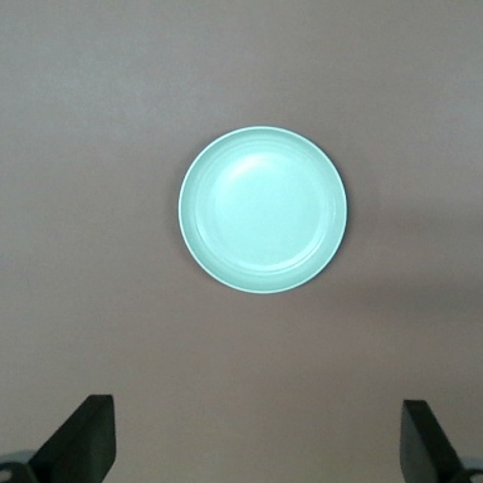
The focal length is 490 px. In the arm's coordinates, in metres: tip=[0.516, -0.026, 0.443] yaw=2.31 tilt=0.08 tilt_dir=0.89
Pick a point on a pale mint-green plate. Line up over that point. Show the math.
Pale mint-green plate: at (262, 196)
Going straight down, the gripper lands at: (277, 231)
Gap right in the picture ≈ -0.017 m
Gap up in the picture ≈ 0.042 m
Picture right, in the arm's axes = (cos(yaw), sin(yaw)) = (cos(2.31), sin(2.31)) = (-0.674, 0.739)
Picture up, in the arm's axes = (-sin(yaw), cos(yaw)) = (-0.739, -0.674)
Move = gap right × picture right + gap up × picture up = -0.017 × (-0.674, 0.739) + 0.042 × (-0.739, -0.674) = (-0.020, -0.041) m
Target = tip + move = (0.516, -0.026) + (-0.020, -0.041) = (0.496, -0.067) m
Length of the move = √((-0.020)² + (-0.041)²) = 0.046 m
Lined up to begin with (within 0.02 m)? 0.046 ≥ 0.02, so no
